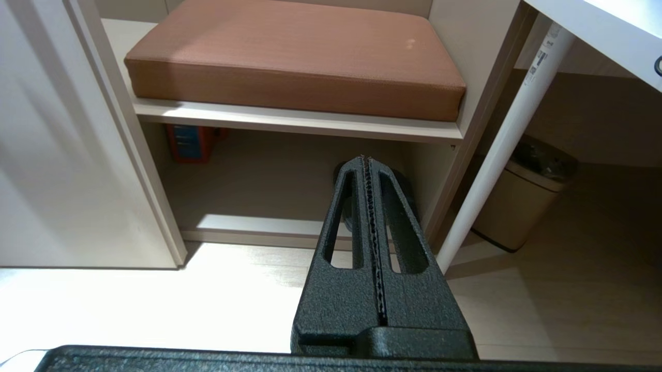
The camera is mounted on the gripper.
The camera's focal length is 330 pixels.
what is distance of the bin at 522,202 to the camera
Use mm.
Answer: 878
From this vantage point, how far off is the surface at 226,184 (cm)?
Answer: 103.4
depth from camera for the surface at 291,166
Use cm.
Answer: 111.0
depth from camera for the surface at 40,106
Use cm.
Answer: 54.7
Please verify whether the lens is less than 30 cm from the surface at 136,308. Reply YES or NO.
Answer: NO.
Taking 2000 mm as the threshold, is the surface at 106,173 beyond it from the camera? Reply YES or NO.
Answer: NO.
